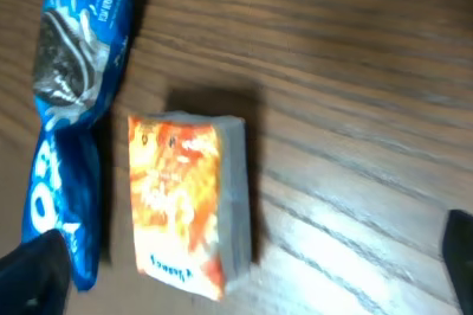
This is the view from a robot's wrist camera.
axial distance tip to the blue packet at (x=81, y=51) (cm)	10.5
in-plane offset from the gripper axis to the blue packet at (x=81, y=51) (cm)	left: 7.9 / up: 2.2
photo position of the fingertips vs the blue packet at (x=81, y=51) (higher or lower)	lower
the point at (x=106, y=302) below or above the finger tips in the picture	below
